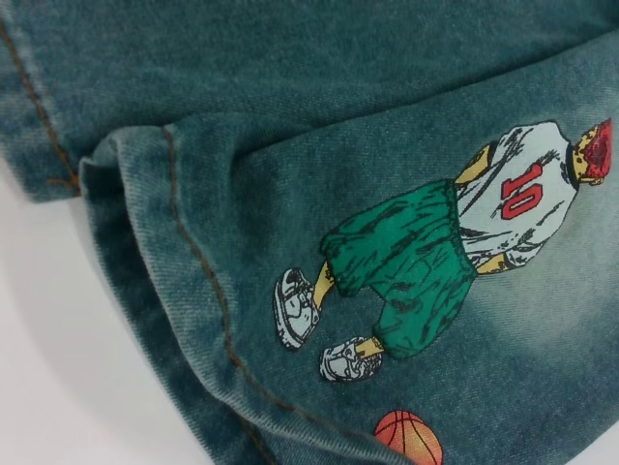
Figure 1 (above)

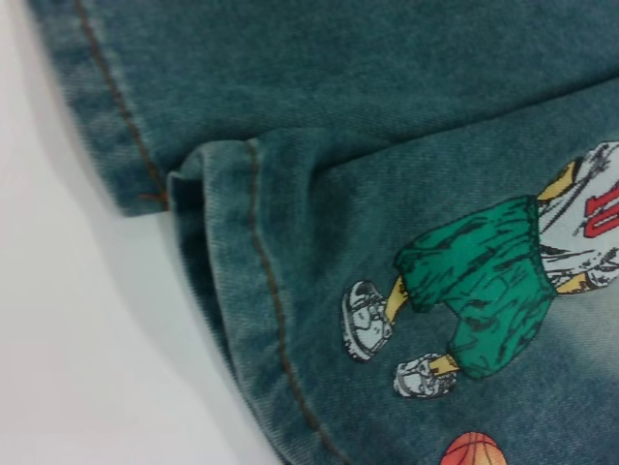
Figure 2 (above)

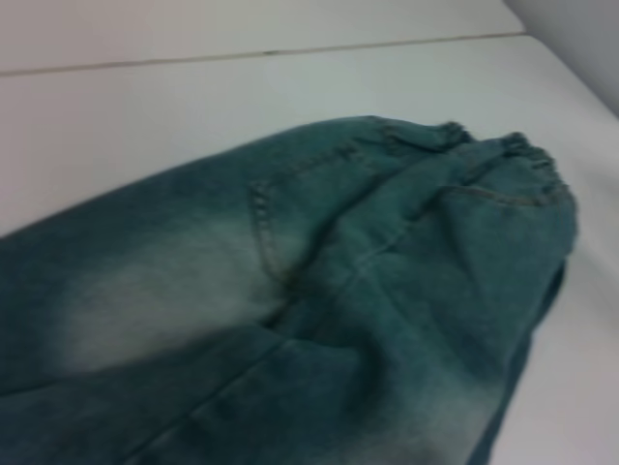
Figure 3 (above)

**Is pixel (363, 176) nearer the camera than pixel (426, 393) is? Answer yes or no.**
No.

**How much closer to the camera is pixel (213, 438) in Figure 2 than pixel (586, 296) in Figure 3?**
295 mm.

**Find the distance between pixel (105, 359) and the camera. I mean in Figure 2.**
Around 166 mm.

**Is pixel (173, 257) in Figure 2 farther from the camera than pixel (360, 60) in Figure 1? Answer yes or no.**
No.

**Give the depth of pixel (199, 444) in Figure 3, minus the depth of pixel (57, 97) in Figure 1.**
74 mm.

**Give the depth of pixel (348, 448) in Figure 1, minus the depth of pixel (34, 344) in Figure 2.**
27 mm.

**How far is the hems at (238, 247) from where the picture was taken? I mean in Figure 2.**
Around 163 mm.

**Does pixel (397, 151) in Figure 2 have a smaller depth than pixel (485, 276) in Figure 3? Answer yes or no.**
Yes.

